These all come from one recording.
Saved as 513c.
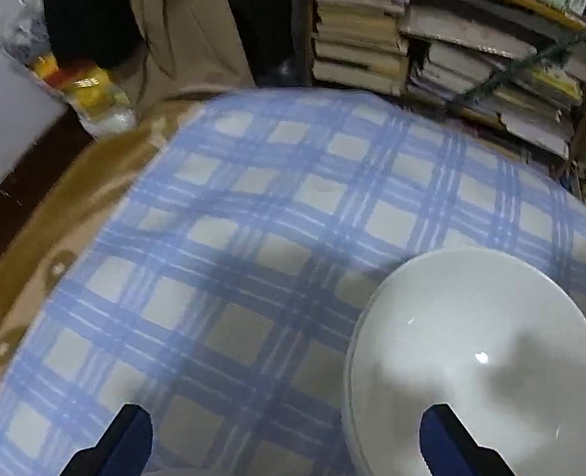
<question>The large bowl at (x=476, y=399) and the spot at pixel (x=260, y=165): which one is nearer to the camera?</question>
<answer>The large bowl at (x=476, y=399).</answer>
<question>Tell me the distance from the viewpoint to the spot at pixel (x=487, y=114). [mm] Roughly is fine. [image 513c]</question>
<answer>807 millimetres.</answer>
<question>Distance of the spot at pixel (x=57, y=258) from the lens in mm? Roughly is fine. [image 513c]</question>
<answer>262 millimetres.</answer>
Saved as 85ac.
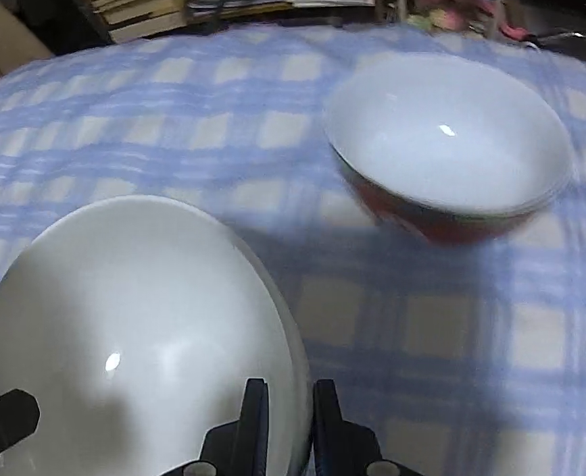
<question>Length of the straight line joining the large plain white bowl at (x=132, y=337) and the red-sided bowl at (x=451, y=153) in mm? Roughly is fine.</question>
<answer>187 millimetres.</answer>
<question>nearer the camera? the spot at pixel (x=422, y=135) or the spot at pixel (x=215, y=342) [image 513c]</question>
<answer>The spot at pixel (x=215, y=342).</answer>
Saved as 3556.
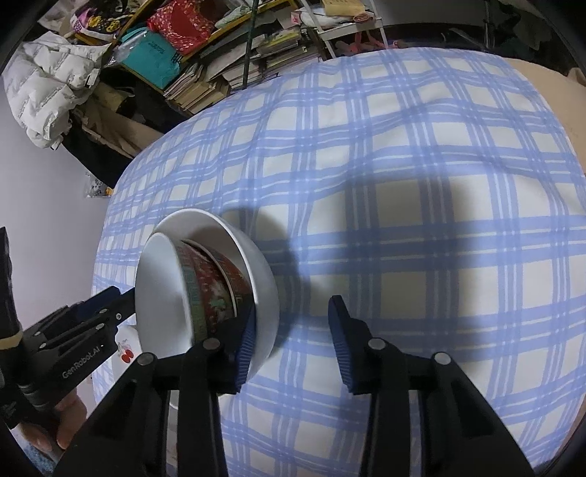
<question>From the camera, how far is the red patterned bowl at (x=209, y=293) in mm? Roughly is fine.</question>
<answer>111 millimetres.</answer>
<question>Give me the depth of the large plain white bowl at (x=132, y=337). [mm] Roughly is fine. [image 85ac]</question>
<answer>161 millimetres.</answer>
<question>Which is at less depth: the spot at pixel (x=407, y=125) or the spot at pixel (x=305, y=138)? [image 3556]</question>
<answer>The spot at pixel (x=407, y=125).</answer>
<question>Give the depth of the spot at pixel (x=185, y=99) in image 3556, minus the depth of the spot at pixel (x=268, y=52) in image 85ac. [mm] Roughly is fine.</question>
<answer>489 millimetres.</answer>
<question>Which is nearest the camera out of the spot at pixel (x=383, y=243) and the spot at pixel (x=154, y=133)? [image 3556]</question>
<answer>The spot at pixel (x=383, y=243).</answer>
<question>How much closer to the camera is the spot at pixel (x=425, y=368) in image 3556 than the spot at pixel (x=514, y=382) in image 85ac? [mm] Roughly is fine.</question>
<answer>94 millimetres.</answer>
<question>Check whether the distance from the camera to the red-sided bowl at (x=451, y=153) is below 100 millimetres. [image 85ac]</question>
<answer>No.</answer>
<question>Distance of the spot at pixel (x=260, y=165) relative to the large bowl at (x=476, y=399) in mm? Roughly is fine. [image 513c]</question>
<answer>208 millimetres.</answer>
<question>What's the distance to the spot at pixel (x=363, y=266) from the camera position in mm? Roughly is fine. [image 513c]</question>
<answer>227 millimetres.</answer>
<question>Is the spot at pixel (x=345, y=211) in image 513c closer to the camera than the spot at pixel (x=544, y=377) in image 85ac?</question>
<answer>No.</answer>
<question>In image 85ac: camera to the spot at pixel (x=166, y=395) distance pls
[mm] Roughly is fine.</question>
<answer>158 millimetres.</answer>
